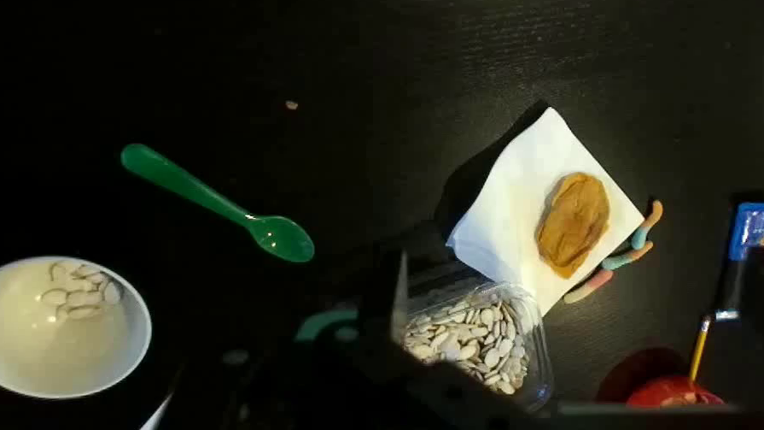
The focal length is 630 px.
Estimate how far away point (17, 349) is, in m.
0.465
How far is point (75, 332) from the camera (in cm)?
48.7
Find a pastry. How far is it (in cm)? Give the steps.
Location: (573, 224)
Opposite edges: (543, 259), (600, 181)
Apparent span = sqrt((600 - 543)^2 + (259 - 181)^2) = 97 px
Real span: about 8.9 cm
Depth = focal length * real span / apparent span = 630 * 8.9 / 97 = 57.8 cm
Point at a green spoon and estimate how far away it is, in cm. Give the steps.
Location: (207, 196)
Opposite edges: (120, 154), (313, 254)
Apparent span = sqrt((313 - 120)^2 + (254 - 154)^2) = 217 px
Real span: about 16.4 cm
Depth = focal length * real span / apparent span = 630 * 16.4 / 217 = 47.6 cm
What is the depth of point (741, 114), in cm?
59.6
